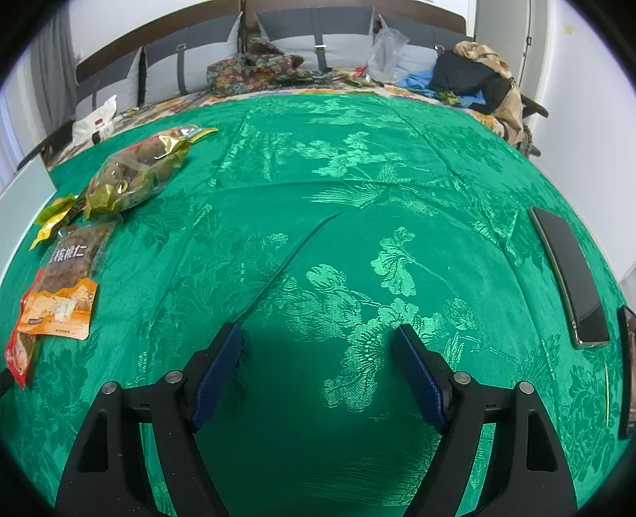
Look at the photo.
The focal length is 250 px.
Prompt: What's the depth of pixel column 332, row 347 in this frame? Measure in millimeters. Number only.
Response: 117

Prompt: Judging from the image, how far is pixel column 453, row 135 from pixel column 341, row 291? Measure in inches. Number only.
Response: 13.5

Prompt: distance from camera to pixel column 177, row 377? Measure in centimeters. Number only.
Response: 6.7

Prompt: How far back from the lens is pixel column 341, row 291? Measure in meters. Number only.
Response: 0.137

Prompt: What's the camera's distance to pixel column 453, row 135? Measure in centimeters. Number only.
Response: 30.4

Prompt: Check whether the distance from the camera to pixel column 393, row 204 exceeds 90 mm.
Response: Yes

